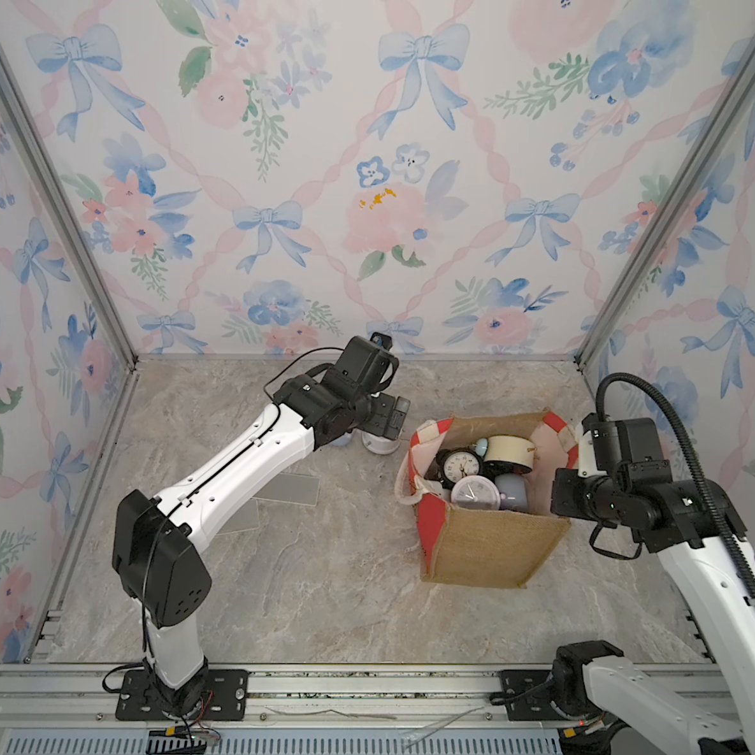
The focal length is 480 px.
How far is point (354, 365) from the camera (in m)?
0.599
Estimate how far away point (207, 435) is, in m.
1.083
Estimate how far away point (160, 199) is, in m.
0.951
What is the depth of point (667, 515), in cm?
46.8
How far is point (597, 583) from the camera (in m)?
0.876
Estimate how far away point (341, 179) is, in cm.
92.5
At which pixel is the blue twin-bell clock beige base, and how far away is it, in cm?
(503, 448), 85.8 cm
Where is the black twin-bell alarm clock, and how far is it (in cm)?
(452, 465), 92.5 cm
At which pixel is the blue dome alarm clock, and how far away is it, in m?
(515, 488), 0.862 m
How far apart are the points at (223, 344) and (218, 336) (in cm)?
2.4
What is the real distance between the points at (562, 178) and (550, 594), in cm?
78.4
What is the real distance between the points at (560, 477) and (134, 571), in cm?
54.9
